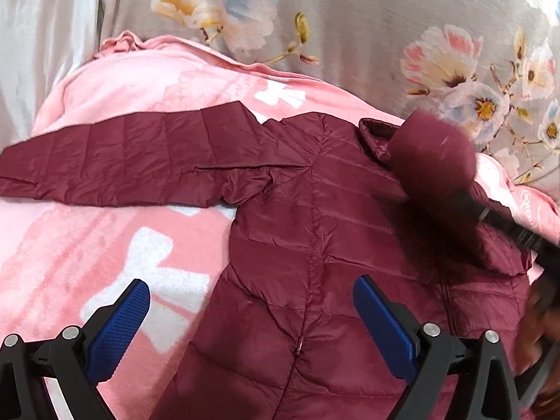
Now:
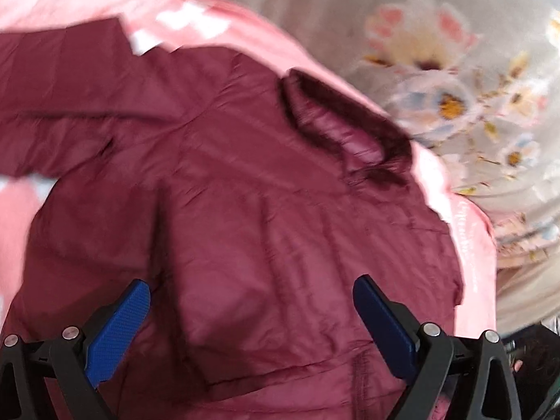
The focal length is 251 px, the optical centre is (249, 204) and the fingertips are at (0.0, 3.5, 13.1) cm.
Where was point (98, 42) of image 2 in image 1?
[234, 120]
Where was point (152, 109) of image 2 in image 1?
[287, 160]
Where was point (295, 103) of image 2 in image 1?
[370, 143]
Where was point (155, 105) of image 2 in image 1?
[287, 158]
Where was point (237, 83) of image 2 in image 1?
[330, 137]
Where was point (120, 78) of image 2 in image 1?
[261, 143]
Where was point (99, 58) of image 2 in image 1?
[240, 131]
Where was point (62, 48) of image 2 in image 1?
[206, 124]
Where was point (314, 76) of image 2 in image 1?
[376, 121]
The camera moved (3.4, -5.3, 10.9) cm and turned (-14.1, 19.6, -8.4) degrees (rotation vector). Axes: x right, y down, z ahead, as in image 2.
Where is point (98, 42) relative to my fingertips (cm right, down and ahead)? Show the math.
Same point in image 1: (234, 120)
Lens distortion: too large to triangulate
Estimated depth ≈ 15.9 cm
Right of the camera ≈ -13.6 cm
Down from the camera ≈ -14.6 cm
From the fingertips = (right, down, depth) − fingertips = (-13.6, -14.6, 15.9) − (0.0, 3.5, 13.1) = (-13.6, -18.1, 2.8) cm
Between the fingers? no
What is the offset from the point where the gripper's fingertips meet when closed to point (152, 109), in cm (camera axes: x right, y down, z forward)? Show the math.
Same point in image 1: (287, 160)
Lens distortion: too large to triangulate
Estimated depth ≈ 17.6 cm
Right of the camera ≈ -7.6 cm
Down from the camera ≈ -7.5 cm
From the fingertips = (right, down, depth) − fingertips = (-7.6, -7.5, 17.6) − (0.0, 3.5, 13.1) = (-7.6, -11.0, 4.5) cm
Between the fingers? no
